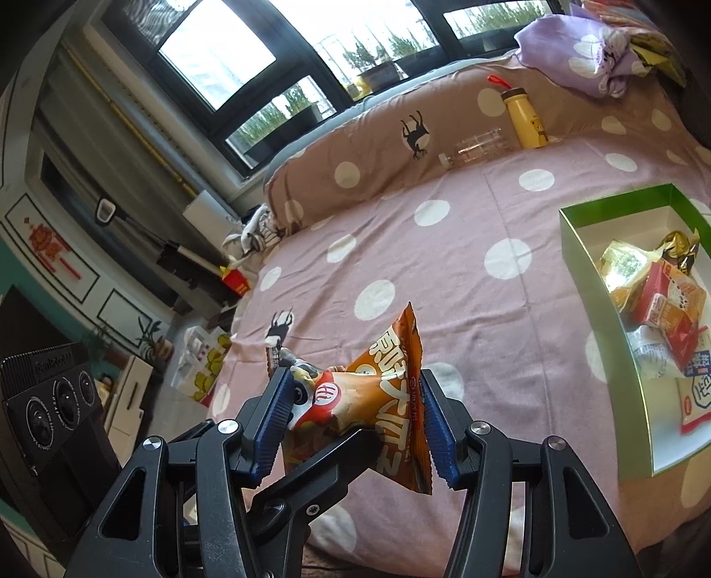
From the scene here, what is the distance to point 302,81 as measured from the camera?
950 millimetres

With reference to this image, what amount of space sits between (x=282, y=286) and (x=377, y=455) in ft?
1.706

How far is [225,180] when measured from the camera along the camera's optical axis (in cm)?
121.3

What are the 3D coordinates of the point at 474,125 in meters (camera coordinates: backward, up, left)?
(-0.467, 0.392, -0.265)

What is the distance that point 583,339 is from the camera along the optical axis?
0.199 m

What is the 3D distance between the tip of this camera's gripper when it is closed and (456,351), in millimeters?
191

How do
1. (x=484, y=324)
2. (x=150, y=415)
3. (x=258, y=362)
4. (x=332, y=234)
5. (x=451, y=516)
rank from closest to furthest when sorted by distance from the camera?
1. (x=451, y=516)
2. (x=484, y=324)
3. (x=258, y=362)
4. (x=332, y=234)
5. (x=150, y=415)

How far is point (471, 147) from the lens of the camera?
484 mm

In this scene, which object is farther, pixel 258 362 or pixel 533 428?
pixel 258 362

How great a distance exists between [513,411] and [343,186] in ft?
2.056

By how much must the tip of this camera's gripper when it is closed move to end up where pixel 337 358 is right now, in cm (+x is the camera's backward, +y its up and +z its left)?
(-25.2, -4.0, 2.4)

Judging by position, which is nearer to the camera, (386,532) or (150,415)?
(386,532)

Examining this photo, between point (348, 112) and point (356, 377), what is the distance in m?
0.754

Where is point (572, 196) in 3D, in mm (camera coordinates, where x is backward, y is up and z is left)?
(-292, 163, -330)

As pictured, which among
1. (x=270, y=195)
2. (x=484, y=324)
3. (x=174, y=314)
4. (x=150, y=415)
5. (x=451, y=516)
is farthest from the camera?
(x=174, y=314)

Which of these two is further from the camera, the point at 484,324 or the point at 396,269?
the point at 396,269

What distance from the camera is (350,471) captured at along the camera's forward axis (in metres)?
0.089

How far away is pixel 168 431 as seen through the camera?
1.331 meters

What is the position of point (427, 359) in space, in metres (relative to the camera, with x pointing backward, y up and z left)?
(-0.300, -0.064, -0.083)

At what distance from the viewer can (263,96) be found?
38.10 inches

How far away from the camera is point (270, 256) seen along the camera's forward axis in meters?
0.737

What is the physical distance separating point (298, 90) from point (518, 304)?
52.15 inches

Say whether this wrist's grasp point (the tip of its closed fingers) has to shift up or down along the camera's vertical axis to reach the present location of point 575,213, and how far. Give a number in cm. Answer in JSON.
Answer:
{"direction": "up", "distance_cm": 13.6}

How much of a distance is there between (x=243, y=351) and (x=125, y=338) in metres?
2.069

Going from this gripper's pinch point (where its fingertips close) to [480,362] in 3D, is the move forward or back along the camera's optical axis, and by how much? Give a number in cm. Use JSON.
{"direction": "forward", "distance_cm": 13.1}

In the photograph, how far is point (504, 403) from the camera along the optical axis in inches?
8.57
